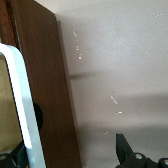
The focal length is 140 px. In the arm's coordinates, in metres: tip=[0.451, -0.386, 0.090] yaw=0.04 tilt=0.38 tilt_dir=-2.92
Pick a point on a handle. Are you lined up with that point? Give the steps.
Handle: at (24, 105)
Where the gripper would land: (98, 110)
Offset right in the picture ≈ -0.025 m
Offset up in the picture ≈ 0.053 m
Picture right, in the arm's axes = (cos(yaw), sin(yaw)) = (cos(0.04), sin(0.04)) = (0.999, 0.040)
Picture up, in the arm's axes = (-sin(yaw), cos(yaw)) = (-0.040, 0.999)
Move = offset right · picture right + offset up · picture up = -0.025 · (0.999, 0.040) + 0.053 · (-0.040, 0.999) = (-0.027, 0.052) m
Goal = tip + move = (0.451, -0.386) + (-0.027, 0.052) = (0.424, -0.334) m
Distance to move = √((-0.027)² + 0.052²) = 0.059 m
Lined up (within 0.02 m)? 0.059 ≥ 0.02, so no
